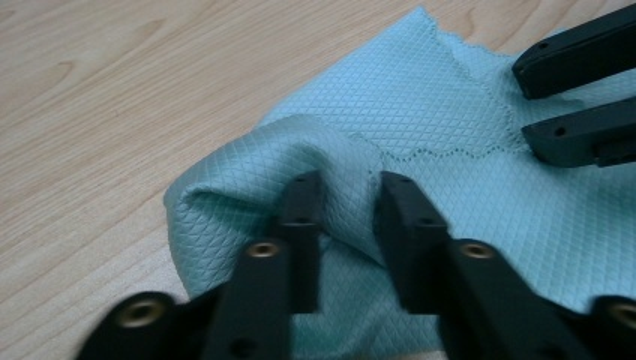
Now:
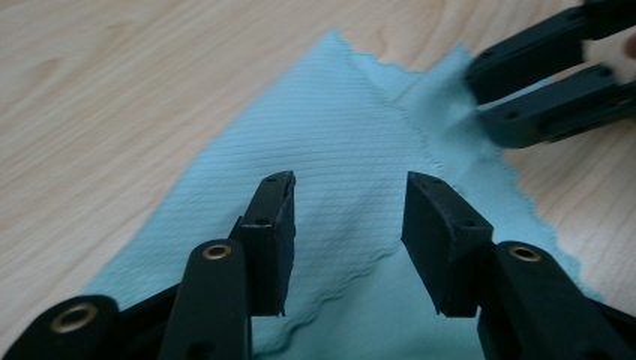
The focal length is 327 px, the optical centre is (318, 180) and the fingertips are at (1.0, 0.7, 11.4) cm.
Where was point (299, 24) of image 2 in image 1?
[385, 2]
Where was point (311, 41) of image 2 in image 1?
[396, 17]
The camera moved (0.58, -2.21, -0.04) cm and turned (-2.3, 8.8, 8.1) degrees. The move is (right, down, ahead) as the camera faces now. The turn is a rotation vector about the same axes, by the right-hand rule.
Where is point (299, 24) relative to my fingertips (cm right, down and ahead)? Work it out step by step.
In image 1: (385, 2)
Lens distortion: small
With the camera's turn undone = (385, 2) rotated by (2.3, -8.8, -8.1) degrees = (308, -17)
Disparity in y = -17 - 24 = -41 px
Pixels from centre = -17 - 180 = -197 px
Depth = (focal length * move down - pixels from centre * move ahead) / disparity = (327 * (-2.21) - (-197) * (-0.04)) / (-41) = (-722.67 - 7.88) / (-41) = -730.55 / (-41) = 17.8 cm
Right of the camera = (x - centre x) * depth / focal length = (299 - 318) * 17.8 / 327 = -1.0 cm
Down from the camera = (y - centre y) * depth / focal length = (24 - 180) * 17.8 / 327 = -8.5 cm
From the fingertips = (right, down, depth) - fingertips = (-1.0, -8.5, 17.8) - (1.0, 0.7, 11.4) = (-2.0, -9.2, 6.4) cm
If I closed now, would that point be between the fingertips? no
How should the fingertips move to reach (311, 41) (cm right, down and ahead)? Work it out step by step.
In image 1: (396, 17)
Lens distortion: small
With the camera's turn undone = (396, 17) rotated by (2.3, -8.8, -8.1) degrees = (321, -2)
Disparity in y = -2 - 41 = -43 px
Pixels from centre = -2 - 180 = -182 px
Depth = (focal length * move down - pixels from centre * move ahead) / disparity = (327 * (-2.21) - (-182) * (-0.04)) / (-43) = (-722.67 - 7.28) / (-43) = -729.95 / (-43) = 17.0 cm
Right of the camera = (x - centre x) * depth / focal length = (311 - 318) * 17.0 / 327 = -0.4 cm
Down from the camera = (y - centre y) * depth / focal length = (41 - 180) * 17.0 / 327 = -7.2 cm
From the fingertips = (right, down, depth) - fingertips = (-0.4, -7.2, 17.0) - (1.0, 0.7, 11.4) = (-1.4, -7.9, 5.6) cm
If I closed now, would that point be between the fingertips? no
